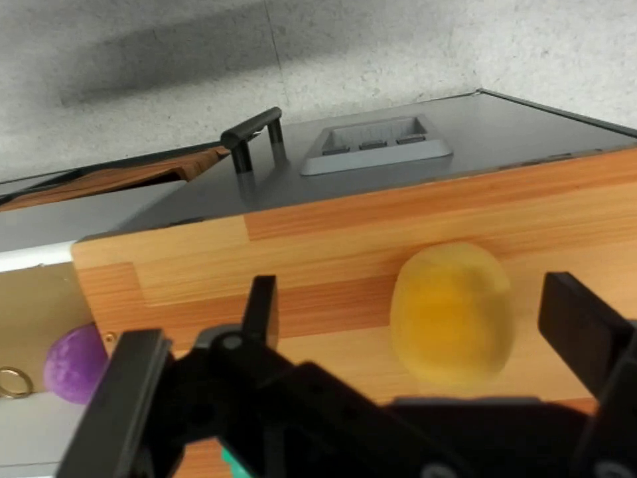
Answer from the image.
Question: For this photo, is the spot at (x=264, y=354) or the spot at (x=375, y=34) closer to the camera?
[A] the spot at (x=375, y=34) [B] the spot at (x=264, y=354)
Answer: B

Question: Camera-to-spot at (x=142, y=204) range?
[A] 54 cm [B] 38 cm
Answer: B

Question: Which one is closer up, the spot at (x=510, y=428) or the spot at (x=462, y=43)?
[A] the spot at (x=510, y=428) [B] the spot at (x=462, y=43)
Answer: A

Question: What distance is there between the spot at (x=264, y=354) and the spot at (x=375, y=34)?
[A] 35 cm [B] 161 cm [C] 75 cm [D] 16 cm
Answer: C

